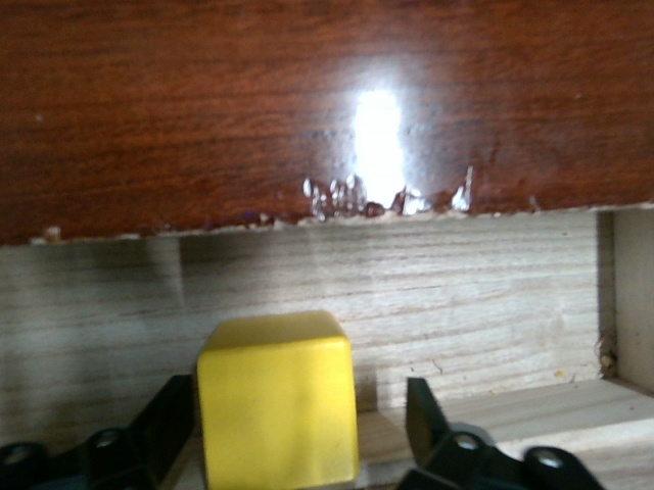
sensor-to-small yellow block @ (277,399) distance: 0.123m.
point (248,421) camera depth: 0.122m.
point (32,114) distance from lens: 0.078m.
